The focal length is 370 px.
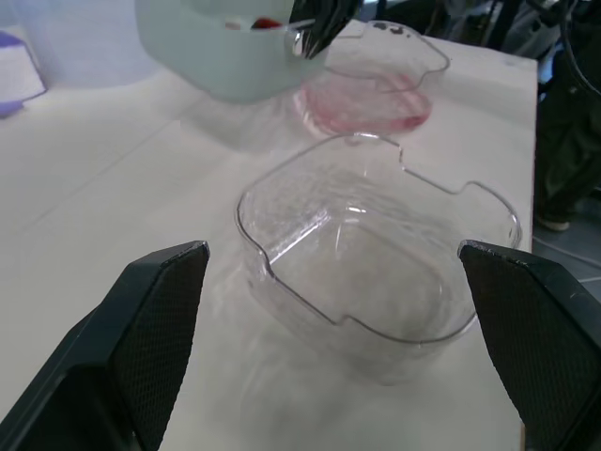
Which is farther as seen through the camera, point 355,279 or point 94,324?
point 355,279

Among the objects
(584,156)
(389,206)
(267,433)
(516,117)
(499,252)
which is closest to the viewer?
(499,252)

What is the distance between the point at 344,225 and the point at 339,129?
135 mm

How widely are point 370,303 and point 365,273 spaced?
27mm

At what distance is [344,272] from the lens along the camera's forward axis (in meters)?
0.286

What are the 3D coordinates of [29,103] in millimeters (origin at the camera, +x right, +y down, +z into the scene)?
(-323, -144, 437)

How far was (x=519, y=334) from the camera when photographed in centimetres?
7.5

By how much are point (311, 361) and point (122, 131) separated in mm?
326

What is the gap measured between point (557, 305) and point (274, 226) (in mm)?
246

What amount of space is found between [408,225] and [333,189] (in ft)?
0.245

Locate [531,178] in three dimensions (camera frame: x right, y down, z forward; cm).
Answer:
(24.8, -5.0, 39.3)

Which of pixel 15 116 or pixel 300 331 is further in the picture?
pixel 15 116

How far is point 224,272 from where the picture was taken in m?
0.278

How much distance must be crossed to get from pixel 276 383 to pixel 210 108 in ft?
1.105

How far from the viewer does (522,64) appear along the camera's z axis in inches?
23.85

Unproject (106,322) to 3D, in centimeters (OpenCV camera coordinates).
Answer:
(-3.2, 1.6, 6.0)

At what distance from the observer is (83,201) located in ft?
1.068

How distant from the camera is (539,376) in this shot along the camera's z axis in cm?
6.8

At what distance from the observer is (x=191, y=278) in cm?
8.6

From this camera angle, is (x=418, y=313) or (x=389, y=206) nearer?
(x=418, y=313)

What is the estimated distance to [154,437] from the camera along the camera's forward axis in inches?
2.65

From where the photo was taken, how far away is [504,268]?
0.264 ft

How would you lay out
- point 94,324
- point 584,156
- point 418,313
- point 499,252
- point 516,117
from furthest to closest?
point 584,156, point 516,117, point 418,313, point 499,252, point 94,324
